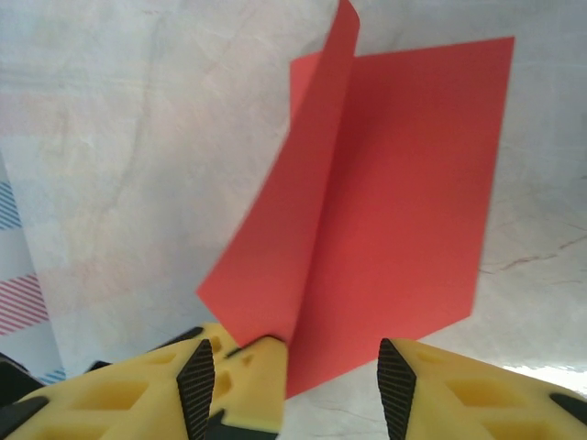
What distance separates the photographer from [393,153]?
14.5 centimetres

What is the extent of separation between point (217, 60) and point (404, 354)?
7.43 inches

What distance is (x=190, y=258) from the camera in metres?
0.266

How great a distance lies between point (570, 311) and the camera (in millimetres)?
117

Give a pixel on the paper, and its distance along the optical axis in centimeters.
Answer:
(404,182), 14.5 centimeters

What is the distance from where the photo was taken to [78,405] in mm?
62

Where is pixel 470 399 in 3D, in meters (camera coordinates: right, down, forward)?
(0.036, 0.036, 0.071)

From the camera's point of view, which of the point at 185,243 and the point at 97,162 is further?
the point at 97,162

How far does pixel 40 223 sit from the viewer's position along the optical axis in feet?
1.702

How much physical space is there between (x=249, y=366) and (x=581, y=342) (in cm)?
12.0

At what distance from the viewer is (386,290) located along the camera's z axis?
15.9 cm

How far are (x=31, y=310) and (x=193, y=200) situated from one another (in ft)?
1.810

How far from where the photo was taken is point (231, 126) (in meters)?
0.209

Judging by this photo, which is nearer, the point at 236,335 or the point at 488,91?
the point at 488,91

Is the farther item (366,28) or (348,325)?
(348,325)

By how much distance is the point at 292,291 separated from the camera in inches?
6.04

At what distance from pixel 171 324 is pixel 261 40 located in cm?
23.5

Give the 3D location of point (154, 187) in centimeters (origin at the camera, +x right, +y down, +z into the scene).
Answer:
(-10.5, -2.6, 28.1)
